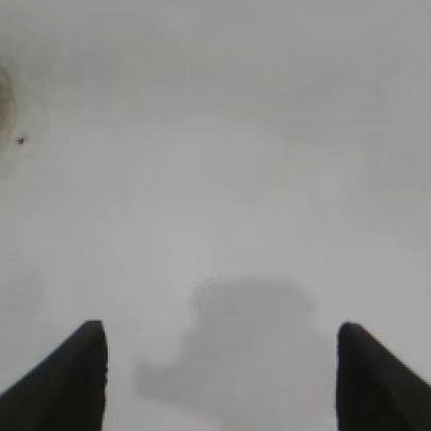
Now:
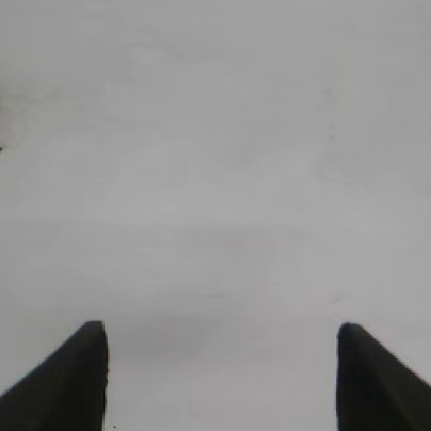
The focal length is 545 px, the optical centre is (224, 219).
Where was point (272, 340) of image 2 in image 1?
[267, 381]
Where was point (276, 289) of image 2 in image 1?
[278, 330]
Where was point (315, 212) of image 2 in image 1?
[328, 247]
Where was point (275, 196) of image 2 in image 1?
[291, 224]
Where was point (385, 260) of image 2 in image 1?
[386, 309]
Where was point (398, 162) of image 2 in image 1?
[426, 192]
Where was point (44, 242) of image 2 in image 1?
[67, 259]
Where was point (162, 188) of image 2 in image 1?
[180, 204]
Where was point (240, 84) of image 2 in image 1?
[273, 69]
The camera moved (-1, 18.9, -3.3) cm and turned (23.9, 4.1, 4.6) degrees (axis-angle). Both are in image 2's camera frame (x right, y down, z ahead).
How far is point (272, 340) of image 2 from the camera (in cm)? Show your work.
Same point in image 1: (267, 381)
Lens distortion: small
Corrected for the turn = (267, 381) rotated by (-23.9, -4.1, -4.6) degrees = (260, 678)
Shift in y = 678 − 340 = 338 px
Pixels from centre = 678 − 219 = 459 px
Depth = (focal length × move down − pixels from centre × move ahead) ÷ shift = (545 × 18.9 − 459 × (-3.3)) ÷ 338 = (10300.5 − (-1514.7)) ÷ 338 = 11815.2 ÷ 338 = 35.0 cm
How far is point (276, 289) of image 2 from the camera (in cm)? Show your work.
Same point in image 1: (278, 330)
Lens distortion: small
Corrected for the turn = (278, 330) rotated by (-23.9, -4.1, -4.6) degrees = (266, 600)
Shift in y = 600 − 289 = 311 px
Pixels from centre = 600 − 219 = 381 px
Depth = (focal length × move down − pixels from centre × move ahead) ÷ shift = (545 × 18.9 − 381 × (-3.3)) ÷ 311 = (10300.5 − (-1257.3)) ÷ 311 = 11557.8 ÷ 311 = 37.2 cm
